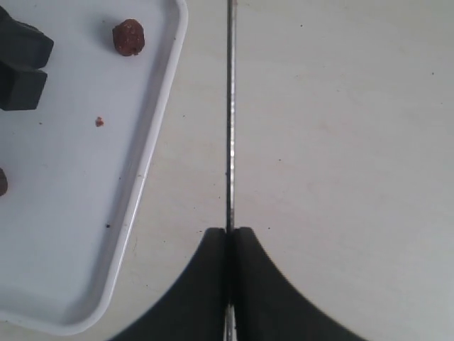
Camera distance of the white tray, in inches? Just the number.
9.7
